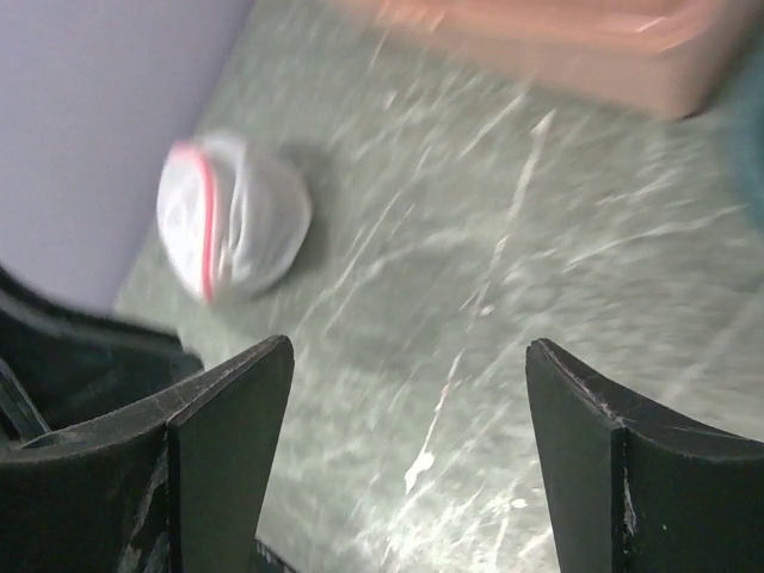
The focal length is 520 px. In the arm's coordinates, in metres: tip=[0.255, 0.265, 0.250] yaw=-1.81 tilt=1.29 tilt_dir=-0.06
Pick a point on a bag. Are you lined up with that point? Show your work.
Bag: at (232, 197)
Going straight down, the gripper lands at: (605, 426)
Gap right in the picture ≈ -0.278 m
Gap up in the picture ≈ 0.201 m
Picture right, in the arm's axes = (cos(yaw), sin(yaw)) = (cos(-1.81), sin(-1.81)) = (-0.237, -0.972)
Picture up, in the arm's axes = (-sin(yaw), cos(yaw)) = (0.972, -0.237)
Move = gap right × picture right + gap up × picture up = -0.278 × (-0.237, -0.972) + 0.201 × (0.972, -0.237) = (0.261, 0.223) m
Target = tip + move = (0.255, 0.265) + (0.261, 0.223) = (0.516, 0.488) m
Distance to move = √(0.261² + 0.223²) = 0.343 m
Lined up (within 0.02 m)? 0.343 ≥ 0.02, so no
